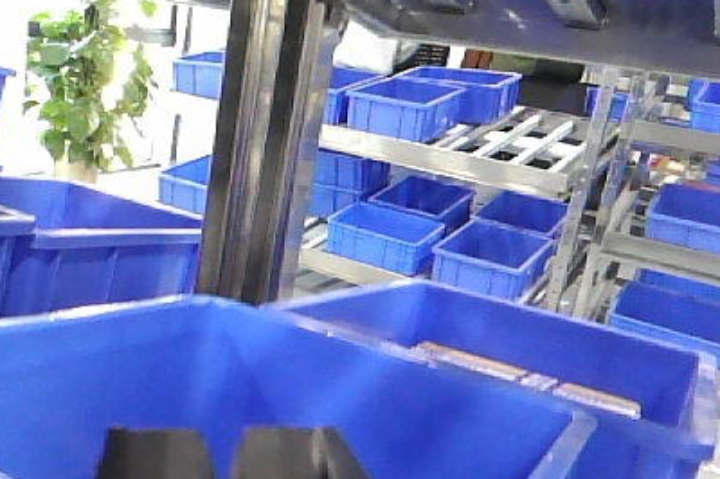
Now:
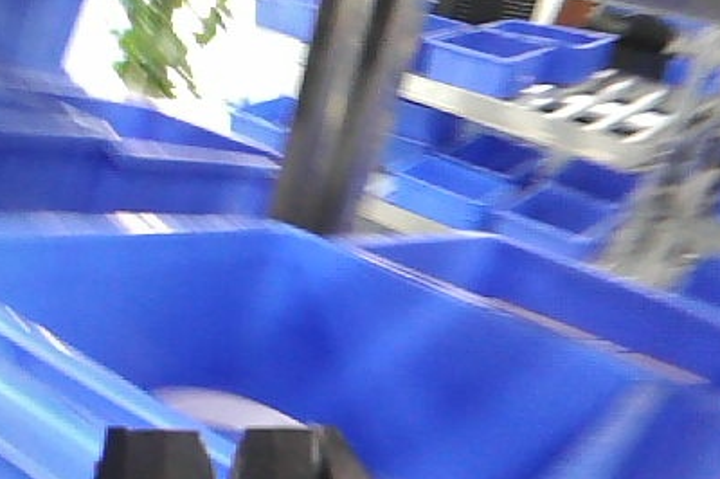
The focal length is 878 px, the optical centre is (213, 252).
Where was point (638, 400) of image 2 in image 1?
[574, 437]
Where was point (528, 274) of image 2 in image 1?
[459, 316]
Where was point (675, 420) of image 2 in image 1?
[610, 455]
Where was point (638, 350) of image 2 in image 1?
[572, 381]
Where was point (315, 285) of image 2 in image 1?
[248, 354]
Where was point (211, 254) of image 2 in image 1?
[138, 335]
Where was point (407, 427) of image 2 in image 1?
out of view
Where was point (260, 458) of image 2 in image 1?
on the gripper
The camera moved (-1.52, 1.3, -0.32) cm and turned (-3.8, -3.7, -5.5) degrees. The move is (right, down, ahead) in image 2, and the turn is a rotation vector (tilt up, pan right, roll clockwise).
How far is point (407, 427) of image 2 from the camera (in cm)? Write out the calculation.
Same point in image 1: out of view, so can't triangulate
Depth ≈ 69.6 cm
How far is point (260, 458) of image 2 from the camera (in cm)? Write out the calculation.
Same point in image 1: it moves with the camera, so can't triangulate
Depth ≈ 10.5 cm
